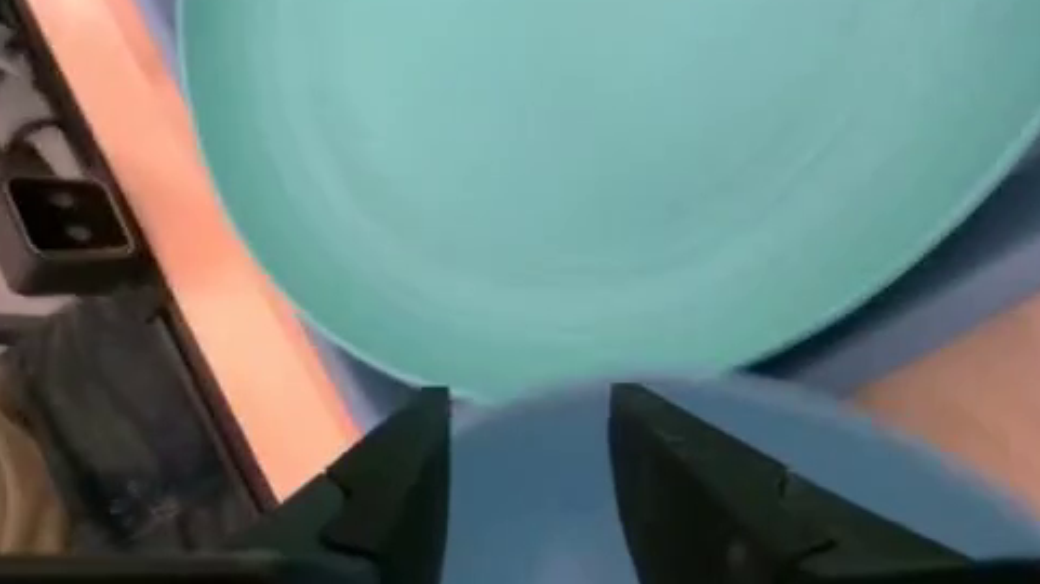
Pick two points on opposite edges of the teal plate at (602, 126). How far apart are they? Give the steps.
Real size ≈ 20.9 cm
Opposite edges: (204, 148), (1023, 148)
Apparent size = 1023 - 204 = 819 px
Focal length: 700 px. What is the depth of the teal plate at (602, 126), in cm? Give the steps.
Depth = focal length * real size / apparent size = 700 * 20.9 / 819 = 17.9 cm
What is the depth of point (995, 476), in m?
0.151
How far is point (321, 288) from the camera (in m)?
0.211
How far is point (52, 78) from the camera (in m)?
0.348
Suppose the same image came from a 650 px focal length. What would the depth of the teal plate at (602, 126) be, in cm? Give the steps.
Depth = focal length * real size / apparent size = 650 * 20.9 / 819 = 16.6 cm
